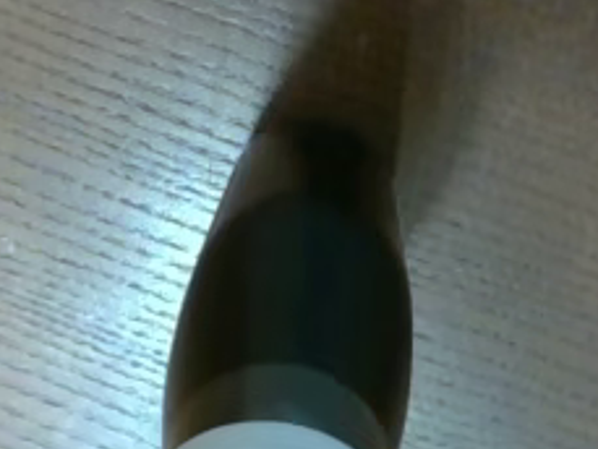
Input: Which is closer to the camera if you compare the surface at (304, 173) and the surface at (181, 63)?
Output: surface at (304, 173)
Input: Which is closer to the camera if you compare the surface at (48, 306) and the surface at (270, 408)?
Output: surface at (270, 408)
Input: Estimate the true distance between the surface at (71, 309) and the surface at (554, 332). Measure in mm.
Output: 108
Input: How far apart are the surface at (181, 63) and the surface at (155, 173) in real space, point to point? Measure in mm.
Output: 24
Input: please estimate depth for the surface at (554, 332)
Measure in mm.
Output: 185
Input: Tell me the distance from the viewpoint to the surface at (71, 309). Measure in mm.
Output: 194
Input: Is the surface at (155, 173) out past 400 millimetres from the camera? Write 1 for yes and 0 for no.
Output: 0
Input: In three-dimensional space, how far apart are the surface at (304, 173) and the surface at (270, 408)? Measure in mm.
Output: 59
